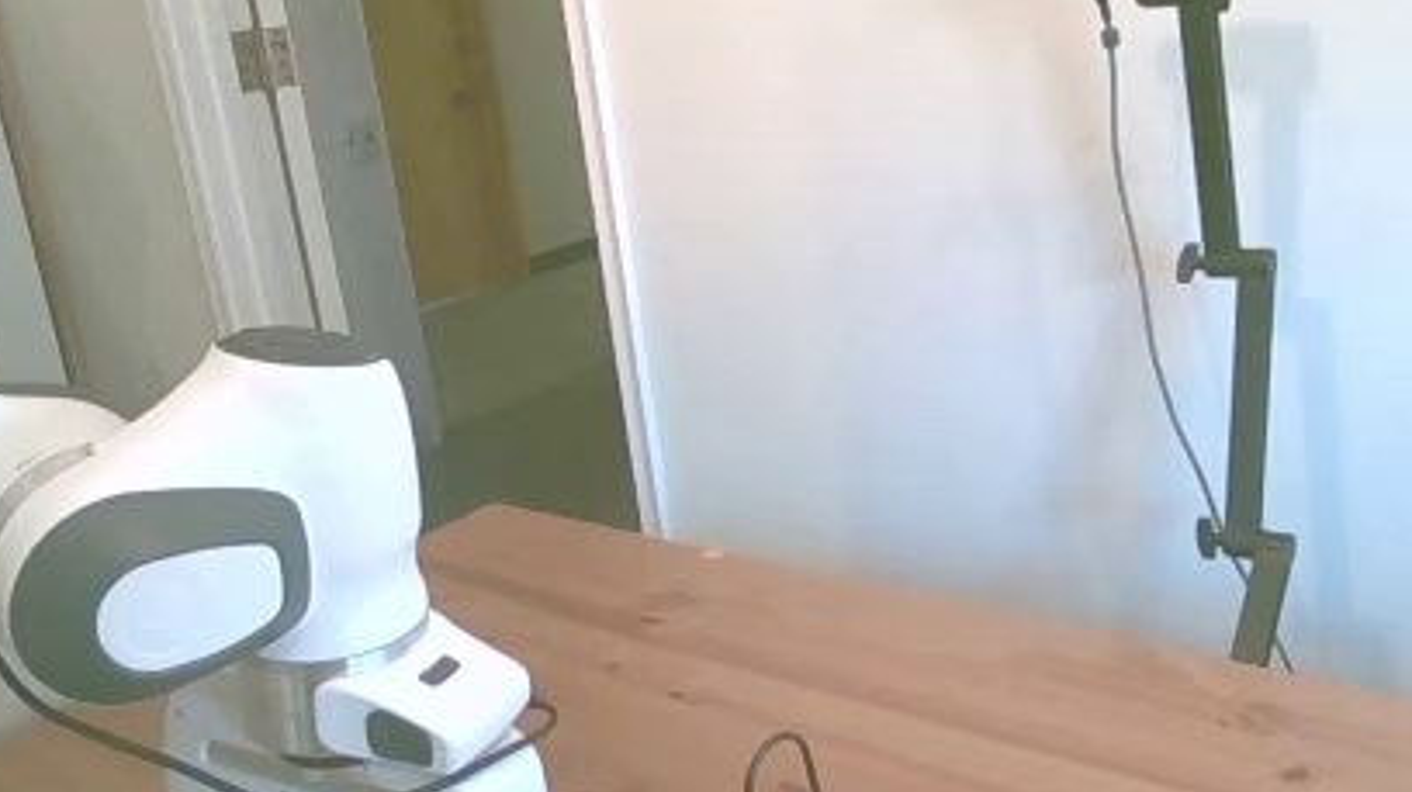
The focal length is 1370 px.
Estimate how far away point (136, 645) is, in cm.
50.1
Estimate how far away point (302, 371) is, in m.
0.54
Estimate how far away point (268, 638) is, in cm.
53.7
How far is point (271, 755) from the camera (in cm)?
63.2
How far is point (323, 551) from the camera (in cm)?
55.8
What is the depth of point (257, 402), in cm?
53.8
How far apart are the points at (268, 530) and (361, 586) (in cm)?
6.4
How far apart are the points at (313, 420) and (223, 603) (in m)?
0.08
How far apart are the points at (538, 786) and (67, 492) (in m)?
0.24
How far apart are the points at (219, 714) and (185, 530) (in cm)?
17.0
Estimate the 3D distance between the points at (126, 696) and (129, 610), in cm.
3.9
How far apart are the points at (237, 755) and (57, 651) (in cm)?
17.1
